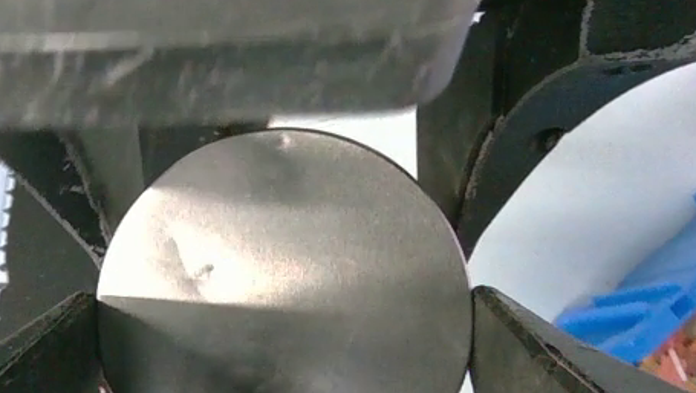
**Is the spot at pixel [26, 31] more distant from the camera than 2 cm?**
Yes.

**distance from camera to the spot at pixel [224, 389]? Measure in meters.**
0.135

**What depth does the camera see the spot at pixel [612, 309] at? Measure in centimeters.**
34.7

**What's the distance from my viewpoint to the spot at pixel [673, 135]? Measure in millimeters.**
470

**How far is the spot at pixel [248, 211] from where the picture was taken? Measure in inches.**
5.5

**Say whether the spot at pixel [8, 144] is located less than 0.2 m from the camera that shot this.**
Yes.

